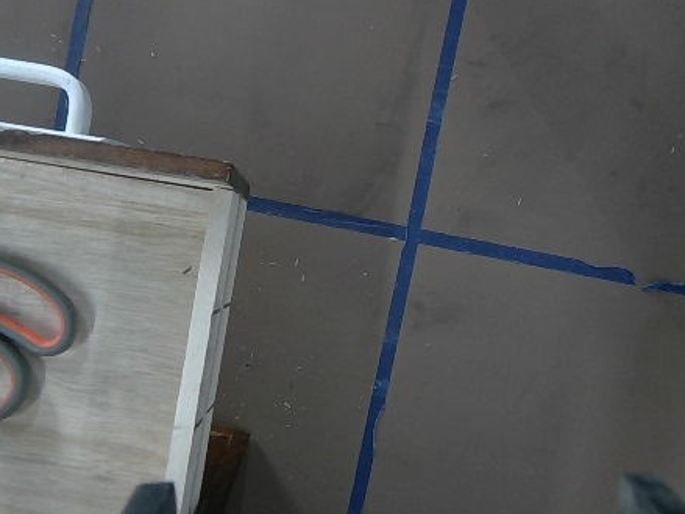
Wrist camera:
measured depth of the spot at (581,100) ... 19in
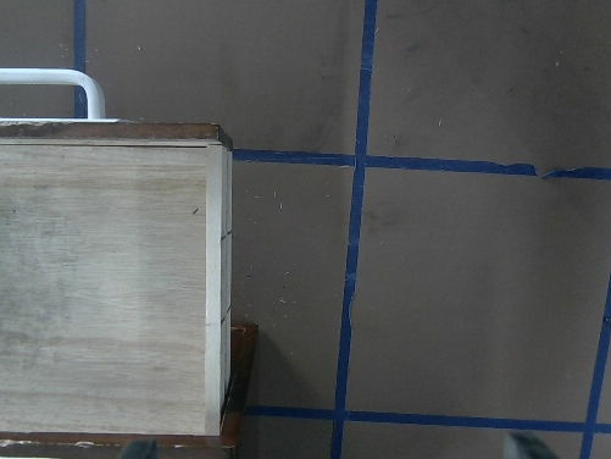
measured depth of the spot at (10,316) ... 15in
